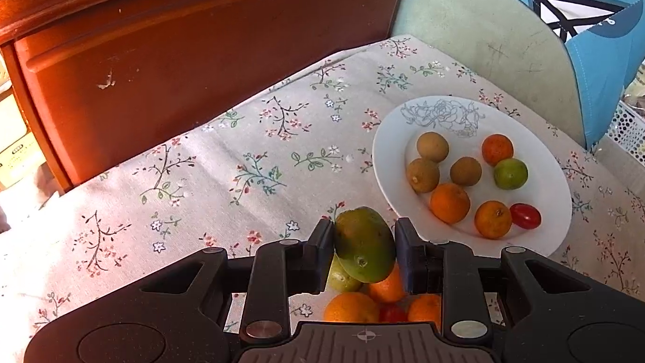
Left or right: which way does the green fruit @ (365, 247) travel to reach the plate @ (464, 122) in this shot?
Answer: right
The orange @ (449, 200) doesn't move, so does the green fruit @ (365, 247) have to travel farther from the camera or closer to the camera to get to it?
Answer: farther
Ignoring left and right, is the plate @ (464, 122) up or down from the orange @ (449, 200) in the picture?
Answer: up
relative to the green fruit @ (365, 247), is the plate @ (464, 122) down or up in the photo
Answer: up
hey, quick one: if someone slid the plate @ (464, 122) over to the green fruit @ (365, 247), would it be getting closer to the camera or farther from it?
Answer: closer
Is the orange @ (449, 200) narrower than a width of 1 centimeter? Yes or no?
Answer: no
